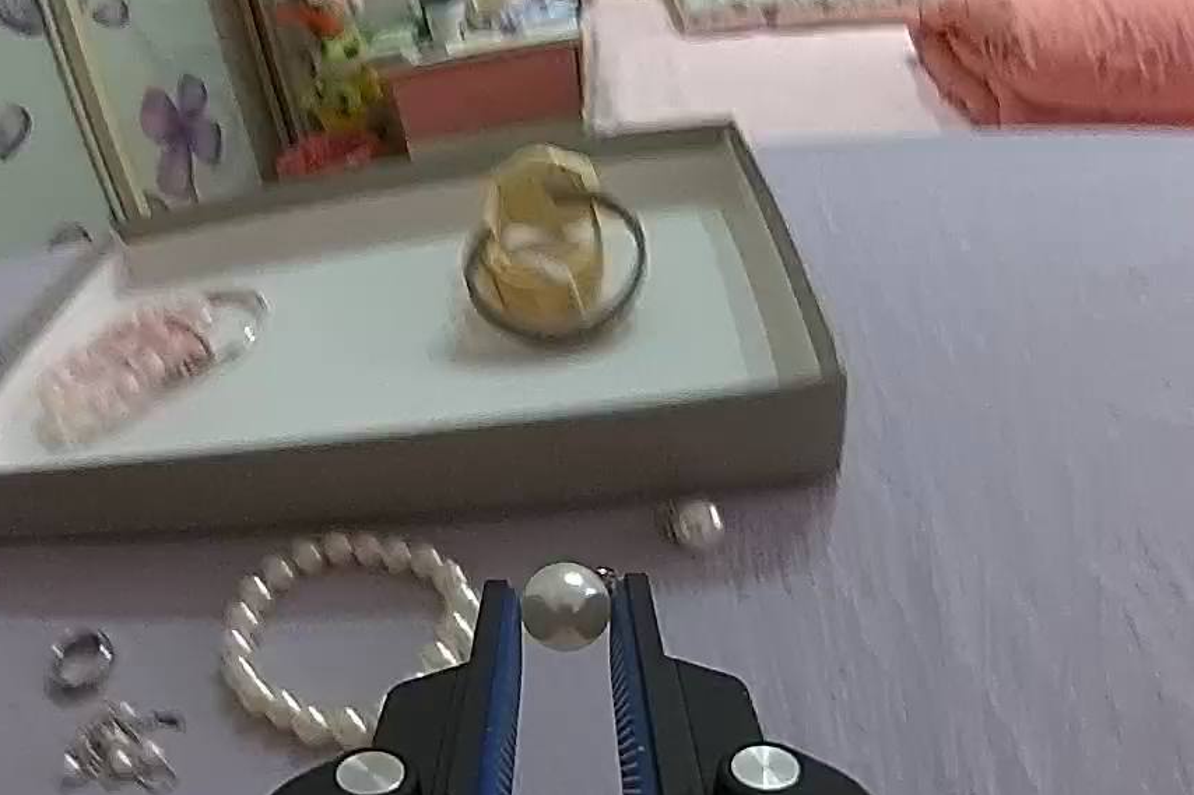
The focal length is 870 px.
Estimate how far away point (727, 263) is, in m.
0.333
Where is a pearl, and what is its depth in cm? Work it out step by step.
Position in the image: (564, 601)
Opposite edges: (566, 562), (566, 648)
Apparent size = 648 - 562 = 86 px
True size ≈ 1.3 cm
Distance = focal length * true size / apparent size = 870 * 1.3 / 86 = 13.2 cm
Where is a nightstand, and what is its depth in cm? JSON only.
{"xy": [494, 84], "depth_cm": 189.7}
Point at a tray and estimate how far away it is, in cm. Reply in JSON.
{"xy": [376, 398], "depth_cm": 29.7}
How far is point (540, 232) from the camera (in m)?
0.344
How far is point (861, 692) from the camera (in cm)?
17.7
